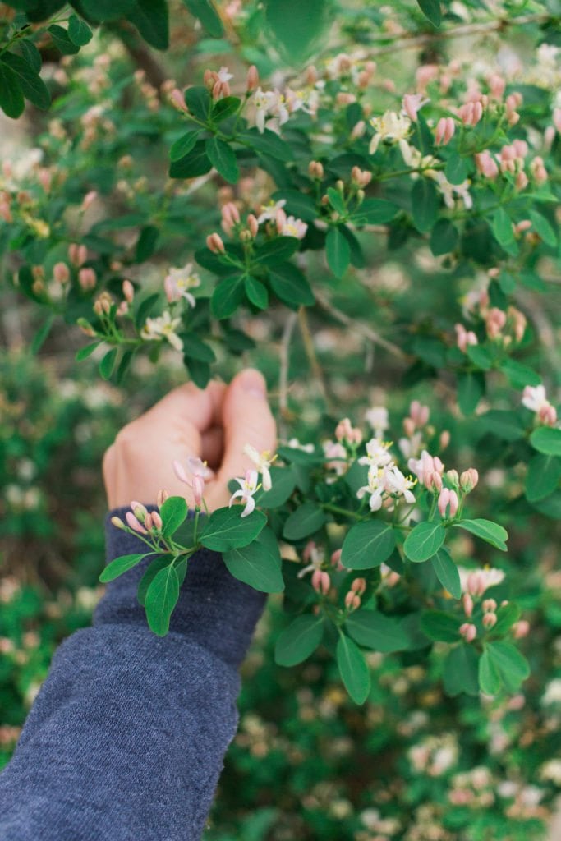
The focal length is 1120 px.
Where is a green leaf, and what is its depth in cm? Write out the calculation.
Pixel: (352, 668)
Edge pixels: (342, 633), (362, 703)
Size in the image = sqrt((362 - 342)^2 + (703 - 633)^2) = 73 px
Physical size ≈ 3.7 cm
Distance from the camera = focal length * physical size / size in the image = 1120 * 3.7 / 73 = 56.8 cm
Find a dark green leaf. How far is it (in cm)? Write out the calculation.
Pixel: (367, 545)
Edge pixels: (342, 563), (391, 526)
Size in the image = sqrt((391 - 342)^2 + (563 - 526)^2) = 61 px
Physical size ≈ 3.0 cm
Distance from the camera = focal length * physical size / size in the image = 1120 * 3.0 / 61 = 55.1 cm
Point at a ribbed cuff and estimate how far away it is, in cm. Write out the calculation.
Pixel: (198, 602)
Edge pixels: (107, 562), (253, 629)
Size in the image = sqrt((253 - 107)^2 + (629 - 562)^2) = 161 px
Physical size ≈ 8.9 cm
Distance from the camera = focal length * physical size / size in the image = 1120 * 8.9 / 161 = 61.9 cm
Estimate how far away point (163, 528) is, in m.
0.527
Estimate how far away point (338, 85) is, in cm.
72.2
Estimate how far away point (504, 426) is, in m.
0.675
